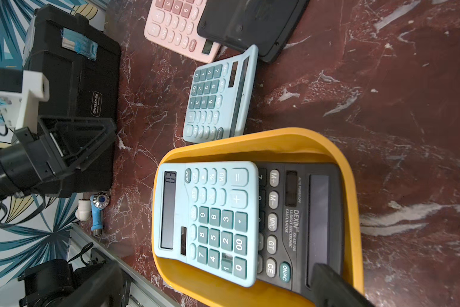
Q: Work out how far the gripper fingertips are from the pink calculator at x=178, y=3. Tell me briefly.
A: The pink calculator at x=178, y=3 is 38.4cm away.
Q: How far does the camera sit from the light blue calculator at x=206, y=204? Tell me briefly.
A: Its depth is about 24.4cm.
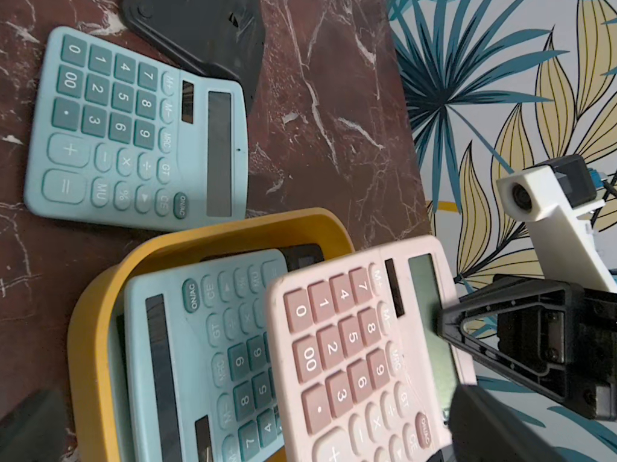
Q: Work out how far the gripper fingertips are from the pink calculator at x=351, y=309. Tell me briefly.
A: The pink calculator at x=351, y=309 is 13.6cm away.
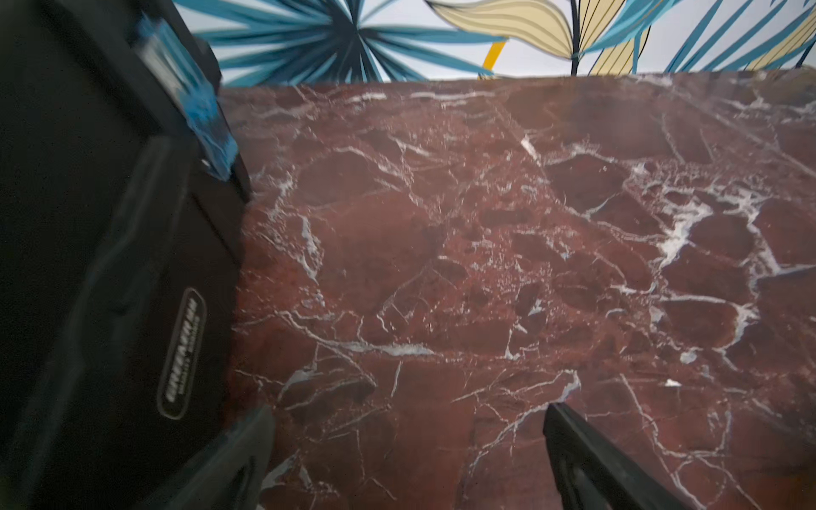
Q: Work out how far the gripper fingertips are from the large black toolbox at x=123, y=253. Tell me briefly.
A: The large black toolbox at x=123, y=253 is 11.5cm away.
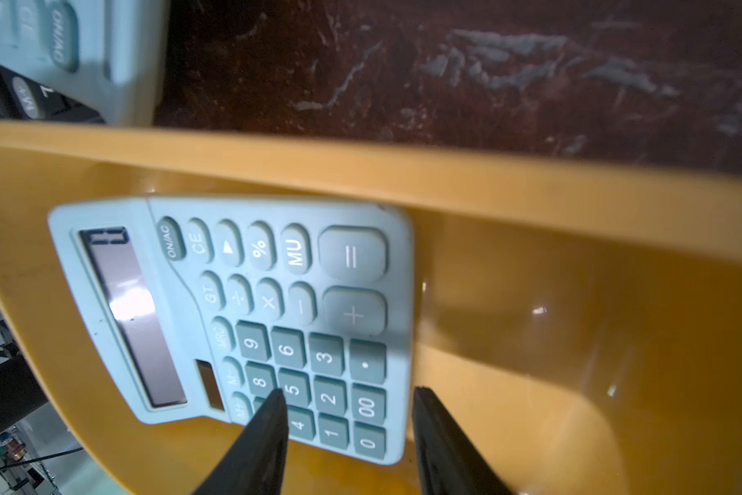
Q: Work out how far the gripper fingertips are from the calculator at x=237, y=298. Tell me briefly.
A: The calculator at x=237, y=298 is 5.8cm away.
